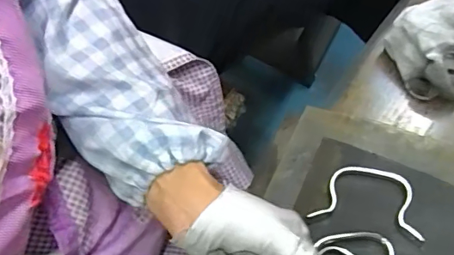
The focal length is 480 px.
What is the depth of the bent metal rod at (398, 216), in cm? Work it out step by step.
Edge pixels: (305, 215), (425, 241)
Physical size ≈ 10.5 cm
Size in the image = √((425 - 305)² + (241 - 215)²) = 123 px
Depth = focal length · physical size / size in the image = 480 · 10.5 / 123 = 41.0 cm
